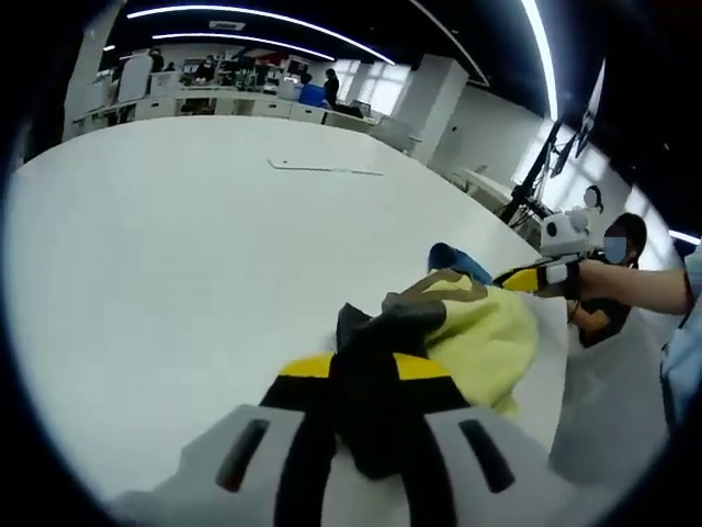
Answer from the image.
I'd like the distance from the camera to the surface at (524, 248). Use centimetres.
58.4

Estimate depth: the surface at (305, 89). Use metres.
1.971

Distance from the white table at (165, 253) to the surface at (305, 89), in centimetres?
261.7

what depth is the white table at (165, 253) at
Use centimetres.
15.9

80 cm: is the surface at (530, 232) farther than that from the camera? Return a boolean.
true

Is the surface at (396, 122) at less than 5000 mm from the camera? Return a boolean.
true

